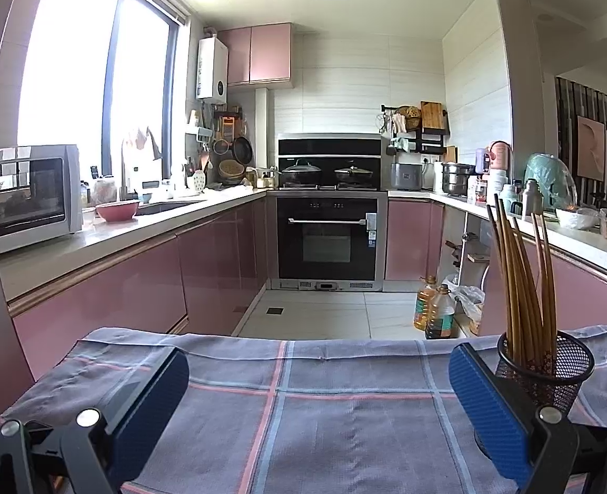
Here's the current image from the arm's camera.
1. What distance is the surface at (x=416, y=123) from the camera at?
2.614 m
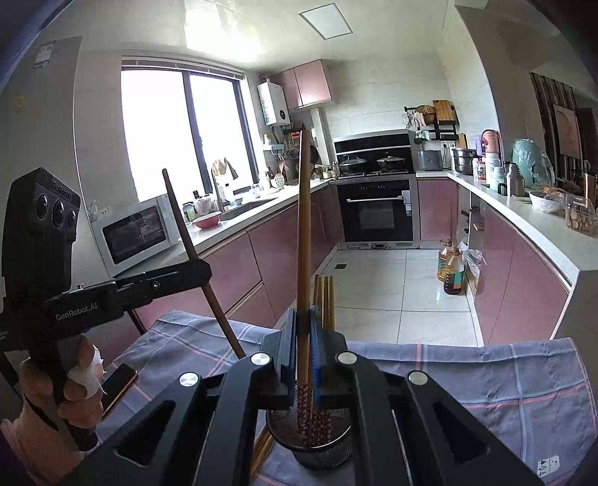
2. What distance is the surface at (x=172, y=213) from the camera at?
0.937 m
